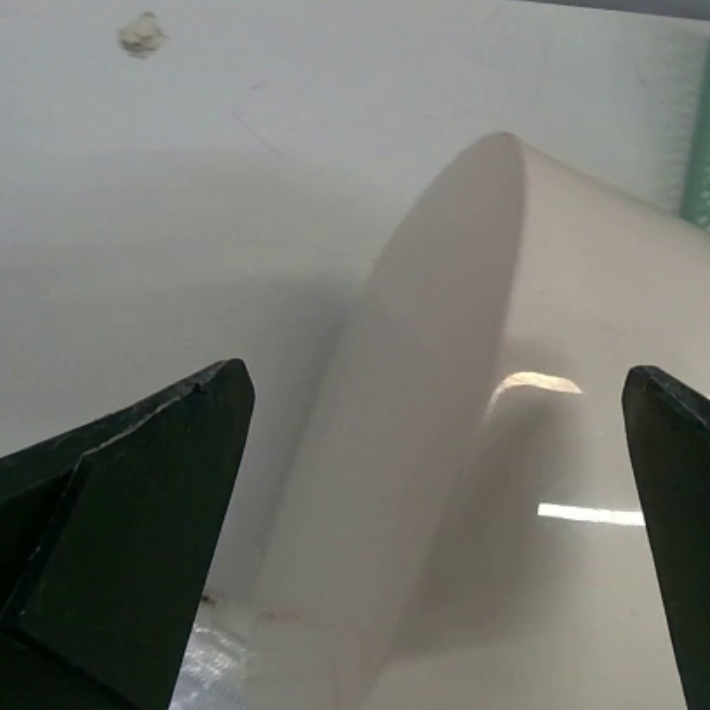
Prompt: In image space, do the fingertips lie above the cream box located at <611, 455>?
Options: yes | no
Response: yes

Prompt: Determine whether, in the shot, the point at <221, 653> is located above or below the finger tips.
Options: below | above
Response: below

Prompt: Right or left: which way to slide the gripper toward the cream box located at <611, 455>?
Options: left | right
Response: right

